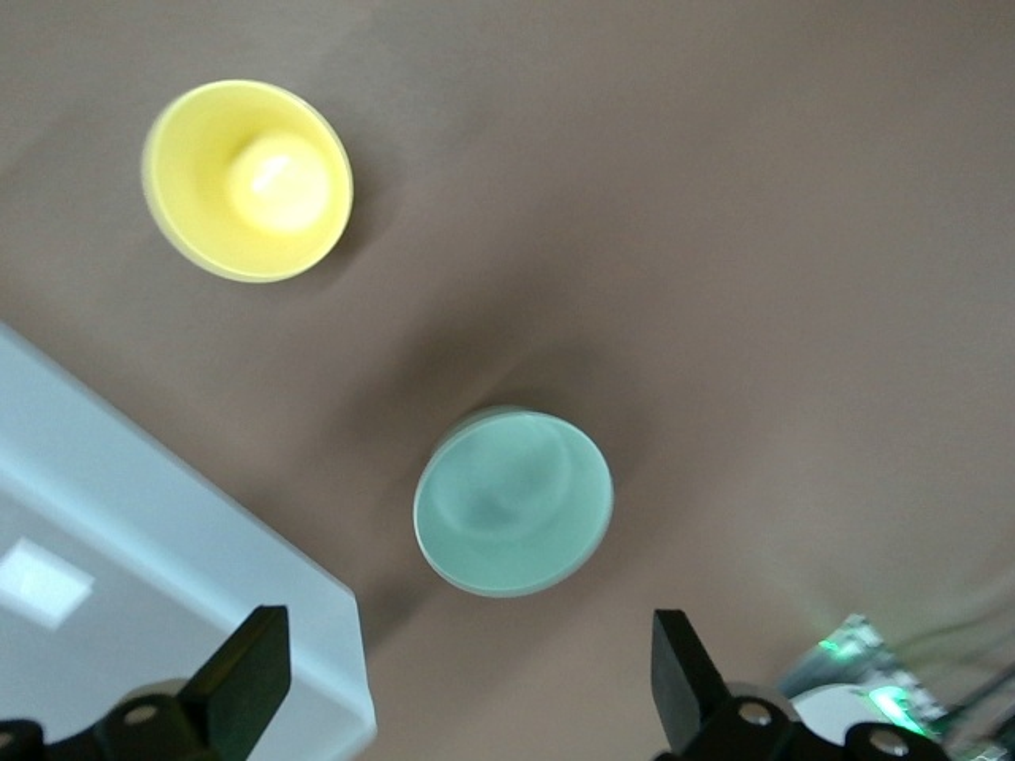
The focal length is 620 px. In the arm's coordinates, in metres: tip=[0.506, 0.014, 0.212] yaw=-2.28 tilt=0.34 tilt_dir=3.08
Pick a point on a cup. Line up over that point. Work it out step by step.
Cup: at (513, 508)
Where the gripper would land: (417, 367)
Gap right in the image ≈ 0.057 m
Gap up in the image ≈ -0.104 m
Image right, in the arm's axes = (cos(yaw), sin(yaw)) = (cos(-2.28), sin(-2.28)) = (-0.651, -0.759)
Image up, in the arm's axes = (-sin(yaw), cos(yaw)) = (0.759, -0.651)
Move = gap right × image right + gap up × image up = 0.057 × (-0.651, -0.759) + (-0.104) × (0.759, -0.651) = (-0.116, 0.024) m
Goal = tip + move = (0.506, 0.014) + (-0.116, 0.024) = (0.390, 0.038) m
Distance to move = √((-0.116)² + 0.024²) = 0.118 m
Lined up already (within 0.02 m)? 0.118 ≥ 0.02, so no
